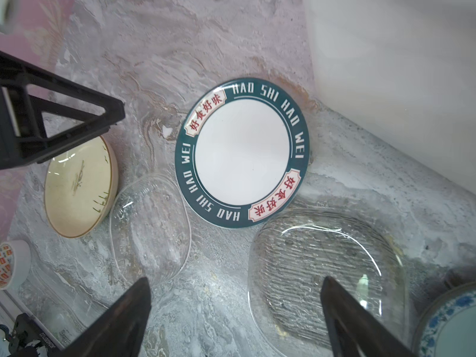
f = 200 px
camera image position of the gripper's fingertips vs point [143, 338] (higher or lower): higher
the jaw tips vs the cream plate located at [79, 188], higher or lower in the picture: lower
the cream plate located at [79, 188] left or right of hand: left
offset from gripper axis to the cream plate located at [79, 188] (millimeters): left: 291 / down: 102
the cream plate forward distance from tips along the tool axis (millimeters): 261
